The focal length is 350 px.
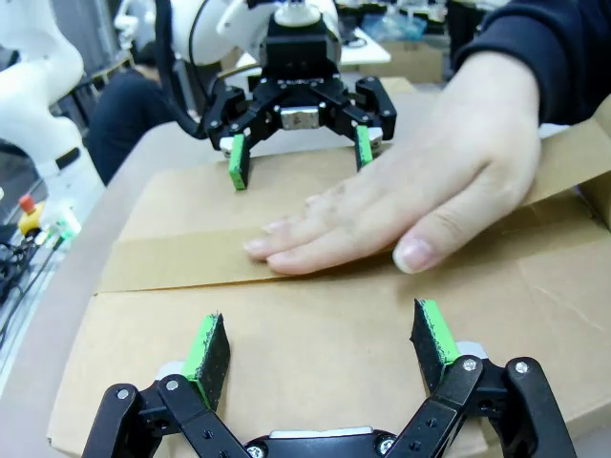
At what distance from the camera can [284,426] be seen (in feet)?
0.371

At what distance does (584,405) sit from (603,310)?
5.9cm

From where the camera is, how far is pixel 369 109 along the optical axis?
27.3 cm

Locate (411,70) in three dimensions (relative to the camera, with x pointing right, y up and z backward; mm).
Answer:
(974, 1548, -2879)

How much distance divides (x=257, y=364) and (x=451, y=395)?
0.082 meters

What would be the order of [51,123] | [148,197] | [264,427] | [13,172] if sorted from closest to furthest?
[264,427] < [148,197] < [51,123] < [13,172]

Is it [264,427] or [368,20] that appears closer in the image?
[264,427]

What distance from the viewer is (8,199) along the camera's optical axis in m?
2.405

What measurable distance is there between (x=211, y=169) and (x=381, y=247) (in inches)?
6.65

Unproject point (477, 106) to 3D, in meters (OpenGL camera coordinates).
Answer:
(0.087, 0.067, -0.154)

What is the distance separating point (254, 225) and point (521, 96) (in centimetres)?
17.5

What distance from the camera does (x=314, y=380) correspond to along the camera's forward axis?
0.126 metres

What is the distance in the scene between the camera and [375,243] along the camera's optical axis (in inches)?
6.42

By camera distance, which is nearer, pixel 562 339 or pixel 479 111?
pixel 562 339

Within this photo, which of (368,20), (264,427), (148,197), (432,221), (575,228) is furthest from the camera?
(368,20)

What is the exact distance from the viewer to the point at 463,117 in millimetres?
155

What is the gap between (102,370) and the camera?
14.4 centimetres

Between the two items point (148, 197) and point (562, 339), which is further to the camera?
point (148, 197)

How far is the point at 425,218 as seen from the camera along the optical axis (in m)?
0.151

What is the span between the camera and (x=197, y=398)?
0.089 metres

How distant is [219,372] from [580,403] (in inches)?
6.02

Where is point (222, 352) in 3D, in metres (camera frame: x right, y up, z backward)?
(-0.034, -0.046, -0.131)

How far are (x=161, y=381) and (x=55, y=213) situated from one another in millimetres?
680
